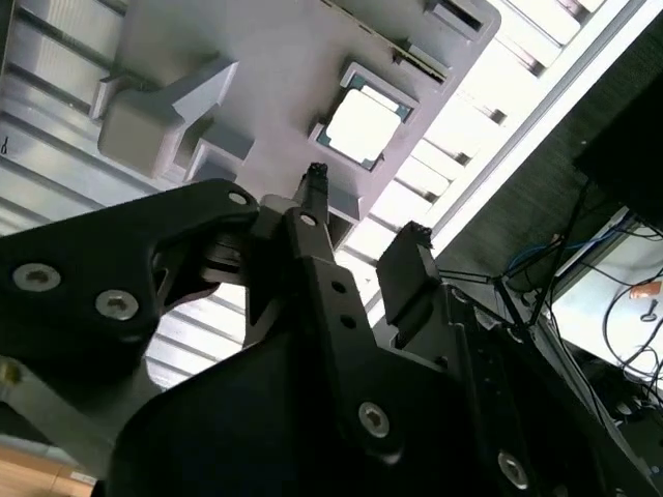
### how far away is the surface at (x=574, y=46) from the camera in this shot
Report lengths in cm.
28.0

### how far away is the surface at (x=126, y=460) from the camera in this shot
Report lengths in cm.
5.1

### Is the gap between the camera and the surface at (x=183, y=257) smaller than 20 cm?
yes

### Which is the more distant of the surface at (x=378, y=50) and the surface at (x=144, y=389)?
surface at (x=378, y=50)

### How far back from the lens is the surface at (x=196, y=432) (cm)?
5.7

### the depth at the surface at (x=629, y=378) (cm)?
152.1

